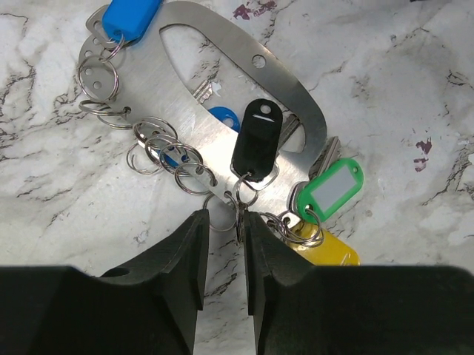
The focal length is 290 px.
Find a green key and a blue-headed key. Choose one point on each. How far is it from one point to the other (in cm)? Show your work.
Green key: pixel (326, 192), depth ≈ 16.3 cm
Blue-headed key: pixel (127, 18), depth ≈ 15.2 cm
Difference in the image plane ≈ 14.2 cm
Depth difference = 16.3 - 15.2 = 1.1 cm
Distance = √(difference in the image plane² + depth difference²) = √(14.2² + 1.1²) = 14.2 cm
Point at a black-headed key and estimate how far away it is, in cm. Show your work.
Location: (255, 149)
Opposite edges: (247, 180), (270, 100)
Size in the image = √((270 - 247)² + (180 - 100)²) = 83 px
Physical size ≈ 4.7 cm
Distance from the camera = focal length · physical size / size in the image = 290 · 4.7 / 83 = 16.4 cm
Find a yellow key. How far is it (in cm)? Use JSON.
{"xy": [333, 253], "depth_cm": 16.7}
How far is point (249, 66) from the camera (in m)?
0.165
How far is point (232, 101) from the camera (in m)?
0.167
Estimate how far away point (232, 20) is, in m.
0.166
